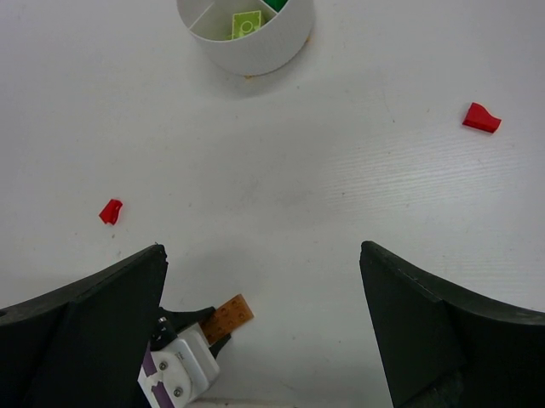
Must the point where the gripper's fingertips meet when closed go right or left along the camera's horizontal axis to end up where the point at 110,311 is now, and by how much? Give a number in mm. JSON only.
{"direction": "left", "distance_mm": 43}

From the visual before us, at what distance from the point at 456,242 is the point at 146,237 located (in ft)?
1.24

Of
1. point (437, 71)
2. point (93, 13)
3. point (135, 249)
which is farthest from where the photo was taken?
point (93, 13)

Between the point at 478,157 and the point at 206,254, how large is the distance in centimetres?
32.8

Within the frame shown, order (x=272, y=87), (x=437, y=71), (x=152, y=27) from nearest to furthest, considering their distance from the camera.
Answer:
(x=437, y=71)
(x=272, y=87)
(x=152, y=27)

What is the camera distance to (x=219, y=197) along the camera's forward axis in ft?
1.42

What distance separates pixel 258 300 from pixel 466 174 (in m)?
0.27

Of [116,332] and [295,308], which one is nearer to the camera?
[116,332]

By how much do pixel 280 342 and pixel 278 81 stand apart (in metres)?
0.32

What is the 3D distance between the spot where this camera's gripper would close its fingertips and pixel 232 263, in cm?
27.3

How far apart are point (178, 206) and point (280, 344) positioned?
0.717 ft

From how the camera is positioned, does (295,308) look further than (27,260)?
No

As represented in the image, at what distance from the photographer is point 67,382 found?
0.257 feet

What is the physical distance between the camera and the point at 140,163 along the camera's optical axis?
47.9 centimetres

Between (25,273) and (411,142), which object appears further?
(25,273)

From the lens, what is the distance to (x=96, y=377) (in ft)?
0.30

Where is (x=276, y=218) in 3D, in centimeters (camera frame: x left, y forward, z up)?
(-0.3, 40.5, -1.4)

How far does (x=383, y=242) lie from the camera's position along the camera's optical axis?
0.36m

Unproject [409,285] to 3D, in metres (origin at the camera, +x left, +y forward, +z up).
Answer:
(-0.038, 0.094, -0.022)

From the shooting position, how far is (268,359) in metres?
0.38

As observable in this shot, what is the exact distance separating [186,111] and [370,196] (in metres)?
0.27

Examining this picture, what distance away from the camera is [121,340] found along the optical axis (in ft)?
0.34

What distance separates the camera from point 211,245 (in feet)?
1.40

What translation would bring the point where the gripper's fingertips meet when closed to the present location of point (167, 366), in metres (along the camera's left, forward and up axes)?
(0.067, 0.076, -0.089)

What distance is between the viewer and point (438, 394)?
0.261ft

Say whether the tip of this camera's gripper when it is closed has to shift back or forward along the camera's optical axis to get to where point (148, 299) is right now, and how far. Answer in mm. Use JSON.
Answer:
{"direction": "back", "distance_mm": 22}

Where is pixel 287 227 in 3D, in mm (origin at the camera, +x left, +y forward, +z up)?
(-16, 399, -25)
